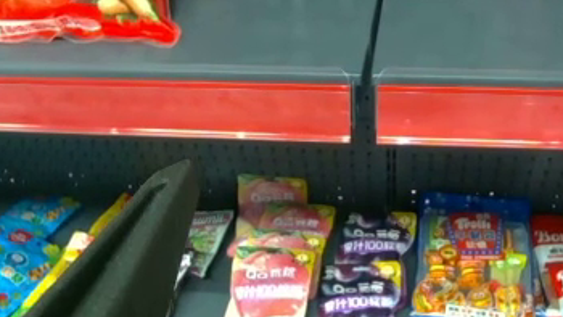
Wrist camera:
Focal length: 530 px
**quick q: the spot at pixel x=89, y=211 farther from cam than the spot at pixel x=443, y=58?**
Yes

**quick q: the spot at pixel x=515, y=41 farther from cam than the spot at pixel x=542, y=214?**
No

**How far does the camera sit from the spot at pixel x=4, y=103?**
43.8 centimetres

